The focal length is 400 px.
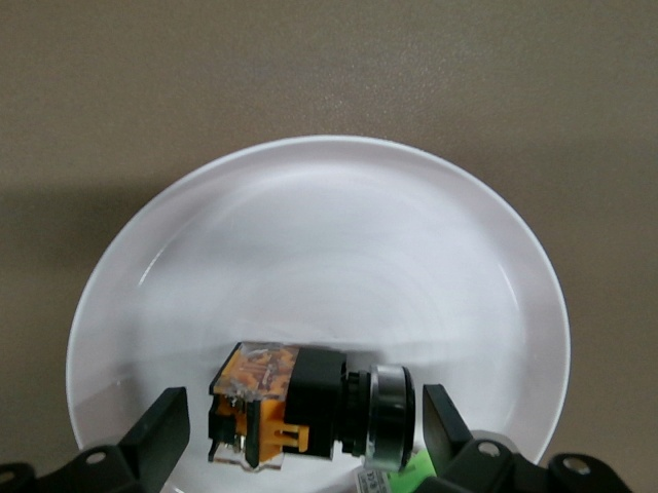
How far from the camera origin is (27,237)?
0.140 metres

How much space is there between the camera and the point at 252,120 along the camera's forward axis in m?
0.139

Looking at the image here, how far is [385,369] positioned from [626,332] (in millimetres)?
118

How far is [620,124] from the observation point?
0.153 m

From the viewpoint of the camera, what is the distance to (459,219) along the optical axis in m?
0.147

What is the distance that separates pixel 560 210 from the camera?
0.159 meters

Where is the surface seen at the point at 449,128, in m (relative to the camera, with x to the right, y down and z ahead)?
(0.044, -0.044, 0.147)

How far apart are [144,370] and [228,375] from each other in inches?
1.67

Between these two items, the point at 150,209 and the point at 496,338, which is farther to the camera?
the point at 496,338

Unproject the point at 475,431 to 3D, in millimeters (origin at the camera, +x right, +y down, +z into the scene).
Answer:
(62, 80, 171)

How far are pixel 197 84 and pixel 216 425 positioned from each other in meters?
0.113

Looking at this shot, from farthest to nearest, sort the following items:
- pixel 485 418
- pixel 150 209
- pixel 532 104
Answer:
1. pixel 485 418
2. pixel 532 104
3. pixel 150 209

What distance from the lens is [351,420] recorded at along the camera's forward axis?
0.129 metres

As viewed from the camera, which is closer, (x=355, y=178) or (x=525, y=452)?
(x=355, y=178)

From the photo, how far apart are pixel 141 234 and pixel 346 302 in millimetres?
78

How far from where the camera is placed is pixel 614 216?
0.162 m

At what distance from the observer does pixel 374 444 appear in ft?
0.416

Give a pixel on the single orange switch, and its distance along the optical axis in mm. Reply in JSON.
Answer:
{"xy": [307, 407], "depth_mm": 126}
